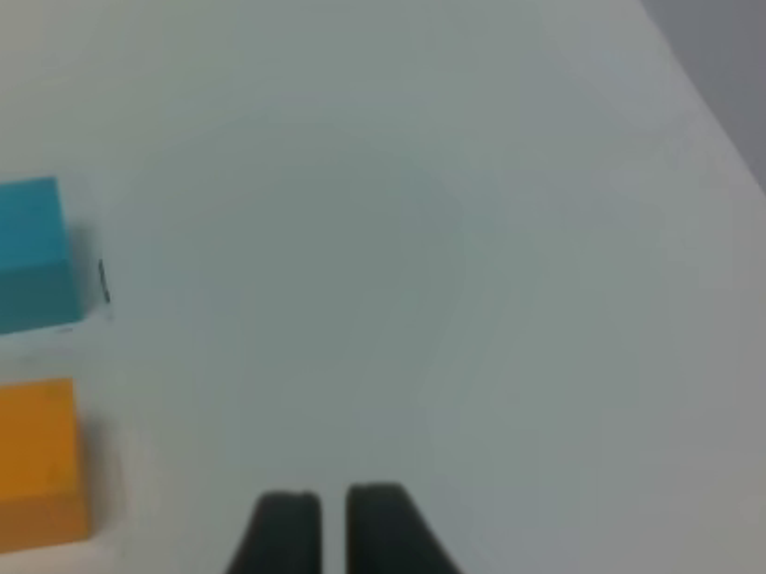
- required lateral move for the matte blue cube seen at <10, 245>: left
- depth reading for the matte blue cube seen at <10, 245> (cm): 40.4
- range to the orange cube seen at <13, 483> (cm): 35.1
- the orange cube seen at <13, 483> offset left or right (cm; use signs: + is right): -8.0
